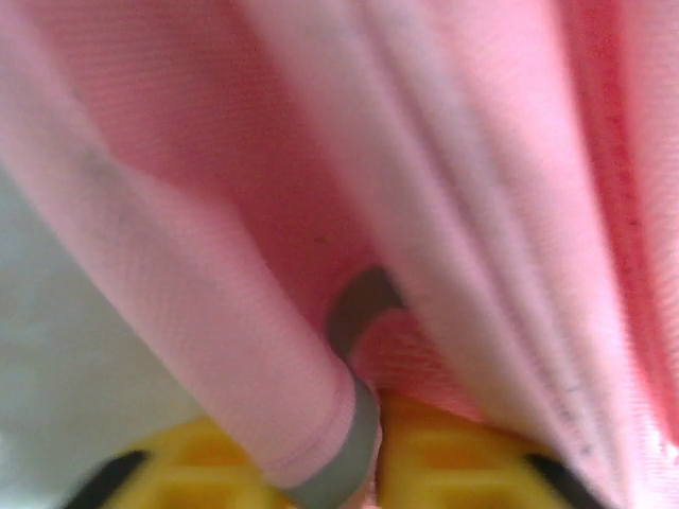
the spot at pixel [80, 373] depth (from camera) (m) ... 0.082
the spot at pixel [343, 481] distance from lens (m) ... 0.064
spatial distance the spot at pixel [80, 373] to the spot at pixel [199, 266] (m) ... 0.045
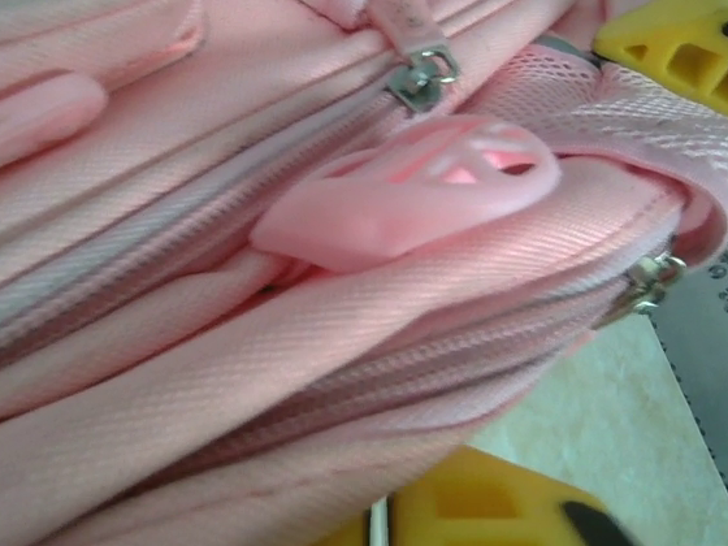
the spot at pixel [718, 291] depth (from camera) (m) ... 0.470
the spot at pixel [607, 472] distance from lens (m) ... 0.338
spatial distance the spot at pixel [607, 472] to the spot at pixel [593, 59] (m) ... 0.290
